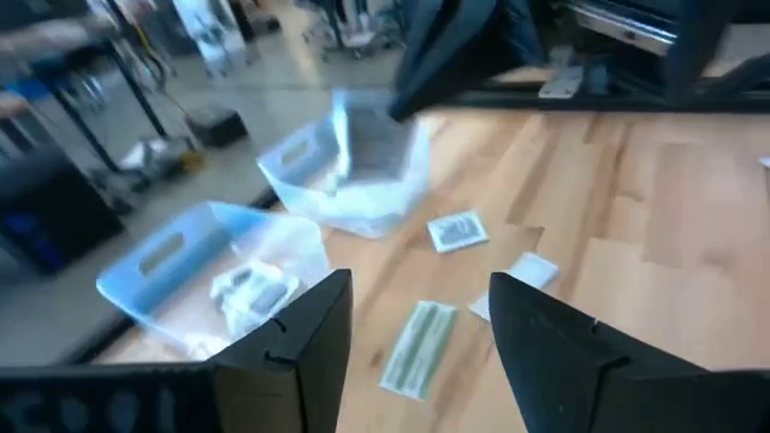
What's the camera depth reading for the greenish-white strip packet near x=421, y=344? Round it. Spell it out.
Thirty-three centimetres.
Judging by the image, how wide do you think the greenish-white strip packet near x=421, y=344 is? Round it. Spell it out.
Four centimetres.
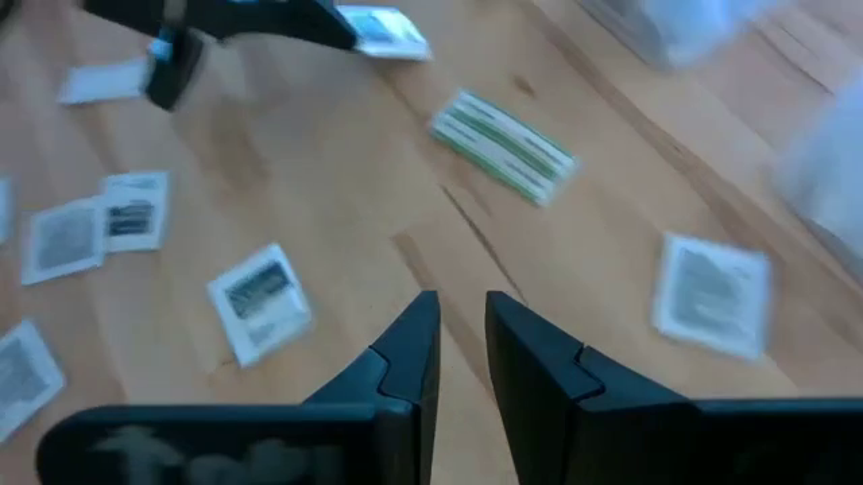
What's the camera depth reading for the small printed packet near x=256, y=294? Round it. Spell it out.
Twenty-six centimetres.
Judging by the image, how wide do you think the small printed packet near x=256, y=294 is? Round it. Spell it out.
Five centimetres.
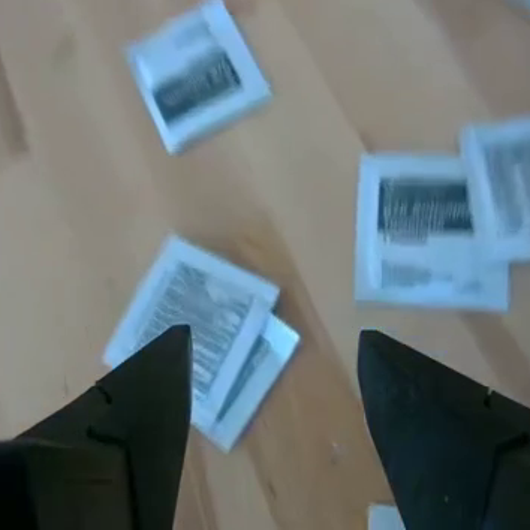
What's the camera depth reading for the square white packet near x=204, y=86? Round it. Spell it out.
Twenty-one centimetres.
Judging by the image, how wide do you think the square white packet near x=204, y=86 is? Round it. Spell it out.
Five centimetres.
